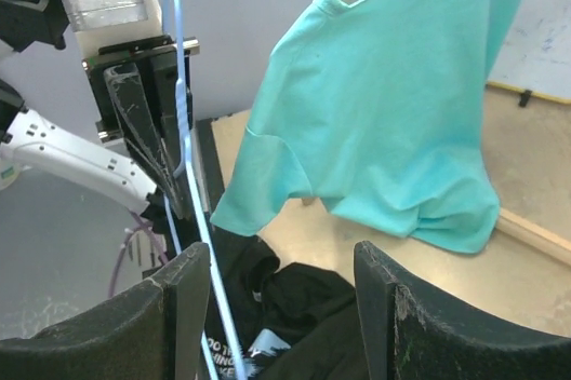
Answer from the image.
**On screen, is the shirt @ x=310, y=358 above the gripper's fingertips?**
no

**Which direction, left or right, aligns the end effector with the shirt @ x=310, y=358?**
right

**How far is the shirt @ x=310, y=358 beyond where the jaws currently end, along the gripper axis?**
about 0.101m

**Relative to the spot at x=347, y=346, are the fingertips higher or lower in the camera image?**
higher

